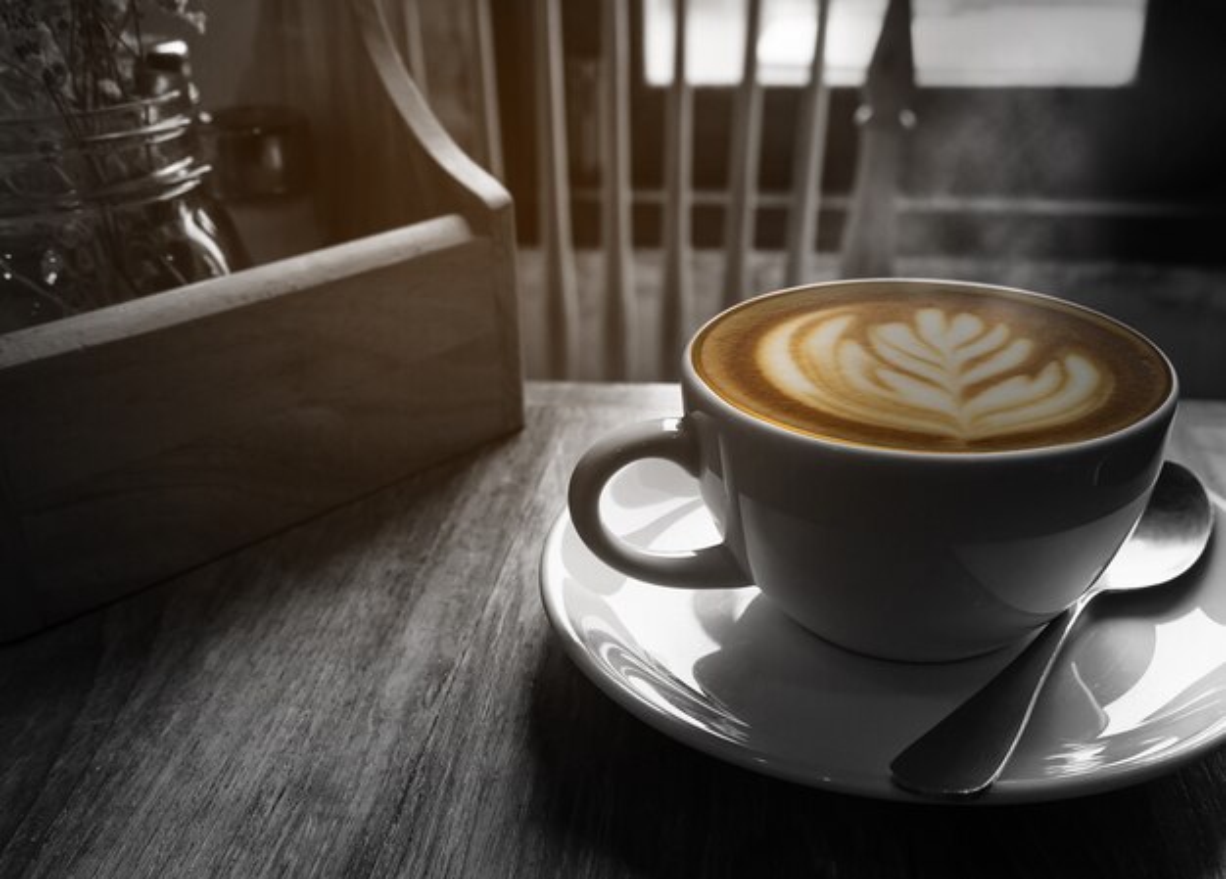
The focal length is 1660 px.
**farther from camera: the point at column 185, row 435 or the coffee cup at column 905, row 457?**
The point at column 185, row 435

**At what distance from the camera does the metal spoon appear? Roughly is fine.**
13 inches

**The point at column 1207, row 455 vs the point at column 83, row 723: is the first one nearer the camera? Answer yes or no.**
No

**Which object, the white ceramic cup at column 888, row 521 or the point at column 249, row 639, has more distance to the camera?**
The point at column 249, row 639

